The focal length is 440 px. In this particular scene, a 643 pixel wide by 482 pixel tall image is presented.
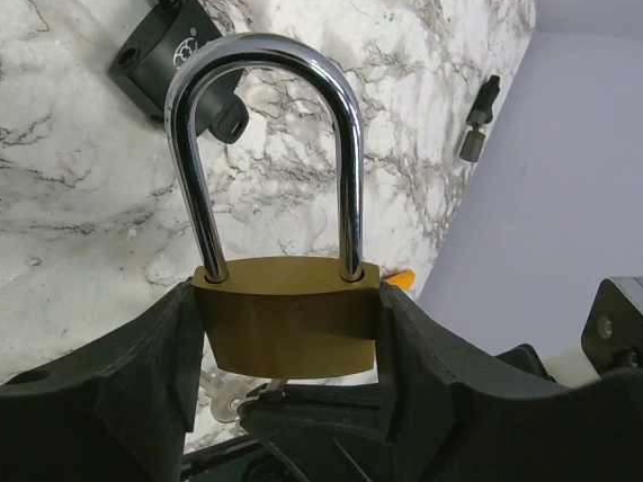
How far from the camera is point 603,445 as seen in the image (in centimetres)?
3.7

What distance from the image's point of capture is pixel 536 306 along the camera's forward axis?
73.0cm

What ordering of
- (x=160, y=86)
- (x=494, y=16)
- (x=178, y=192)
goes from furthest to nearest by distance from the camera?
1. (x=494, y=16)
2. (x=178, y=192)
3. (x=160, y=86)

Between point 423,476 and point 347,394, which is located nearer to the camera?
point 423,476

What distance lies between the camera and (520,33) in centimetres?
71.6

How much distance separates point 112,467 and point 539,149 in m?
0.835

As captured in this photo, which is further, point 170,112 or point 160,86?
point 160,86

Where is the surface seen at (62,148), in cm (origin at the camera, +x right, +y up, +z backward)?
(-11.9, 4.3, -19.8)

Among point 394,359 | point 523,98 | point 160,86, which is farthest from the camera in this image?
point 523,98

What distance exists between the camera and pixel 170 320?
0.105m

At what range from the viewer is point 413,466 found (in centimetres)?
8.7

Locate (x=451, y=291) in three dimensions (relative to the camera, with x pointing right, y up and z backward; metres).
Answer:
(0.231, -0.089, -0.794)

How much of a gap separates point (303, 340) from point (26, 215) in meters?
0.150

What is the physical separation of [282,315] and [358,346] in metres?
0.027

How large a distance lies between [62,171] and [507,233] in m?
0.720

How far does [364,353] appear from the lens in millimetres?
140

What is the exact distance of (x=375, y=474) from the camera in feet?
0.588

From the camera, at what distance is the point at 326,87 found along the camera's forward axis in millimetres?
95

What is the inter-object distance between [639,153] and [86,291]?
31.60 inches

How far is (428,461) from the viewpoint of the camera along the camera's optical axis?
0.251 feet

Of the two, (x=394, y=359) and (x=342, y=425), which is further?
(x=342, y=425)

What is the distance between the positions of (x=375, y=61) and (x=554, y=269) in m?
0.517

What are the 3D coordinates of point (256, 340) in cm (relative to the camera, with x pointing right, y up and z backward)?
(-2.0, -3.0, -13.2)
